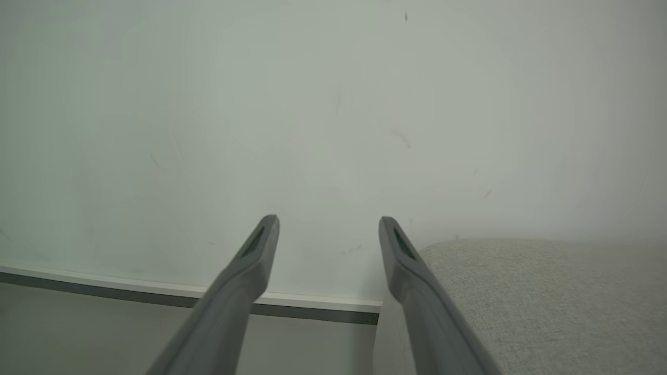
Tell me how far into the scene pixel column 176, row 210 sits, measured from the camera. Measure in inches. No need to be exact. 19
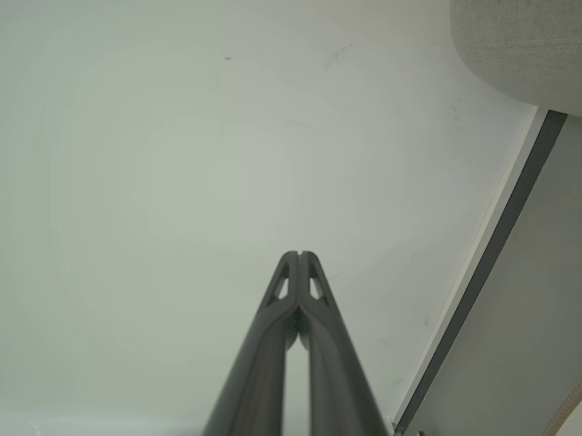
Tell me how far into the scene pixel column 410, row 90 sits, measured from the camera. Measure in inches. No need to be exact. 20
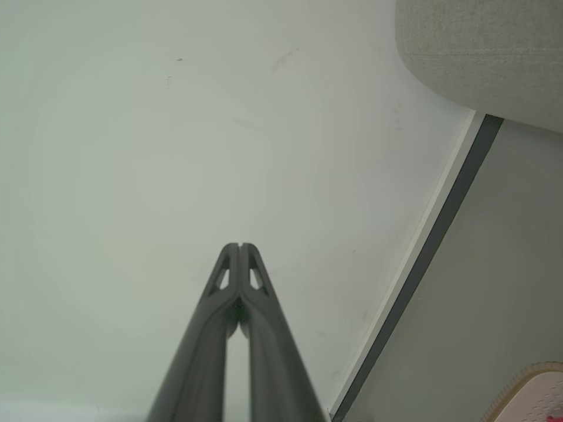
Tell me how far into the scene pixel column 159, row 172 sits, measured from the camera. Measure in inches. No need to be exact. 20
